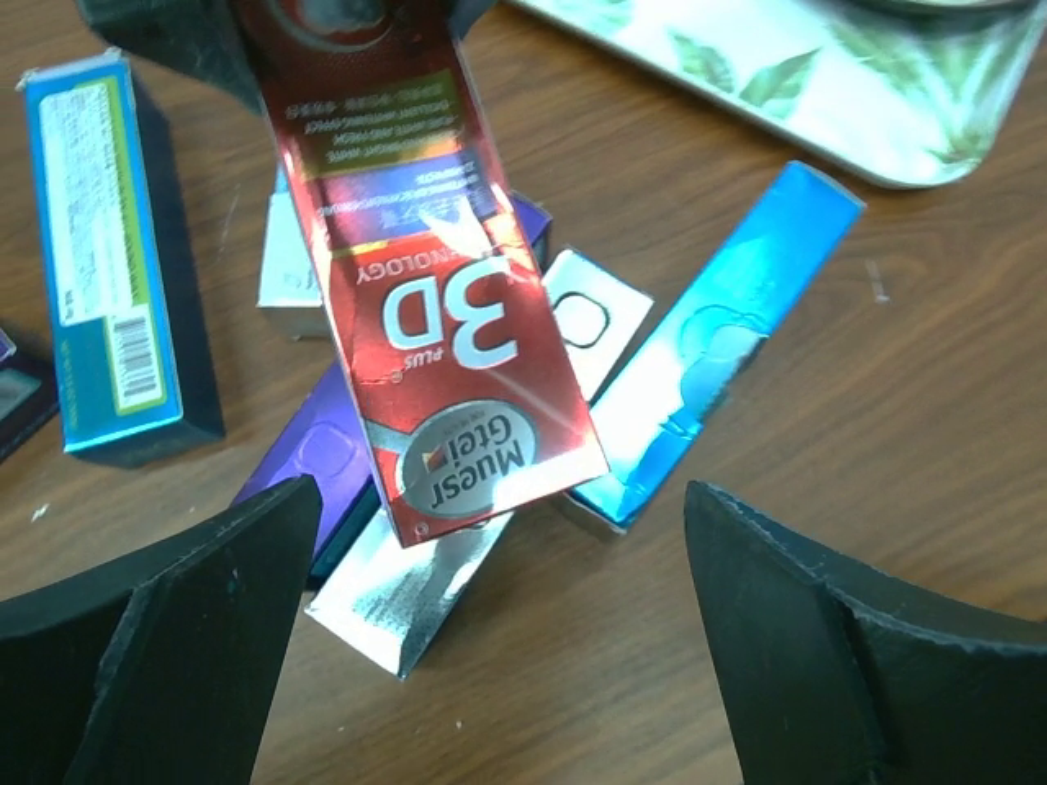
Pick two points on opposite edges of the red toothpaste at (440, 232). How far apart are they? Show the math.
Actual span ≈ 5.0 cm
Opposite edges: (318, 273), (511, 209)
Span in pixels = √((511 − 318)² + (273 − 209)²) = 203 px
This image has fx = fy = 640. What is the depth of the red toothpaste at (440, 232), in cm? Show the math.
Distance from the camera = focal length × actual span ÷ span in pixels = 640 × 5.0 ÷ 203 = 15.8 cm
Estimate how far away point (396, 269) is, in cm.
15.6
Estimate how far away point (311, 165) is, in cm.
15.6
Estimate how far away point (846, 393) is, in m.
0.31
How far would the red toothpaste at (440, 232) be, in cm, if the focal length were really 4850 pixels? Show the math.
Distance from the camera = focal length × actual span ÷ span in pixels = 4850 × 5.0 ÷ 203 = 119.5 cm
